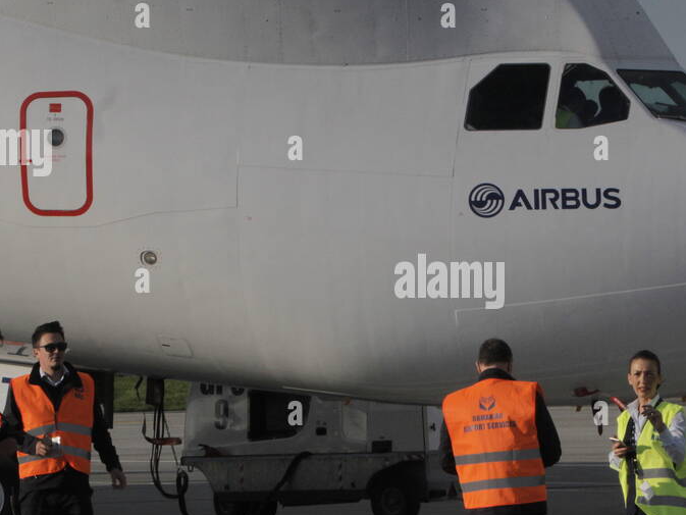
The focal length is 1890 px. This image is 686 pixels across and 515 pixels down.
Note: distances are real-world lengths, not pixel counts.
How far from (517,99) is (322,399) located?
4.42 m

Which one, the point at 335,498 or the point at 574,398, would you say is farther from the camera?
the point at 335,498

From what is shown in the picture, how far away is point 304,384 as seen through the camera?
18.3 metres

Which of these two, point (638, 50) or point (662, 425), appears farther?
point (638, 50)

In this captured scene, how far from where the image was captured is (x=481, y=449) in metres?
11.5

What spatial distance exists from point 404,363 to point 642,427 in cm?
604

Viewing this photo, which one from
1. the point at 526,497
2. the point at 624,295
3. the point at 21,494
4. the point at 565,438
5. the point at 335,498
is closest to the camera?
the point at 526,497

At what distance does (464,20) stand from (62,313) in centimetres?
477

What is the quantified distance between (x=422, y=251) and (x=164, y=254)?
97.5 inches

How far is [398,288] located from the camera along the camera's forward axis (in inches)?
681

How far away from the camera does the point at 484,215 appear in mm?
17091

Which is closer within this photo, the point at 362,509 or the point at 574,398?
the point at 574,398

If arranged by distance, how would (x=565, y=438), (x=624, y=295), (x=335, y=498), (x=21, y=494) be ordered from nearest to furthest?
(x=21, y=494) → (x=624, y=295) → (x=335, y=498) → (x=565, y=438)

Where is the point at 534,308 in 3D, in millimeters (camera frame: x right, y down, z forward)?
(1739, 461, 17127)

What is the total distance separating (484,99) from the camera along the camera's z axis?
689 inches

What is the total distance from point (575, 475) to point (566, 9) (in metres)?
16.0

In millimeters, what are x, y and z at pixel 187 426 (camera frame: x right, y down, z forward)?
(-1784, 1938, 21749)

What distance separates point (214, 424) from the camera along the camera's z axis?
2142cm

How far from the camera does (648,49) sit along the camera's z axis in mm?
17969

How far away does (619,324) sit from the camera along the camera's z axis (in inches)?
672

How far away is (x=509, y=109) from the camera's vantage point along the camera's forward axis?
17428 millimetres

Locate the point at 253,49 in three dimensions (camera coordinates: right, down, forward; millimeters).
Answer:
(-840, -1954, 17975)

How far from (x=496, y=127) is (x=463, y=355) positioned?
2.12 m
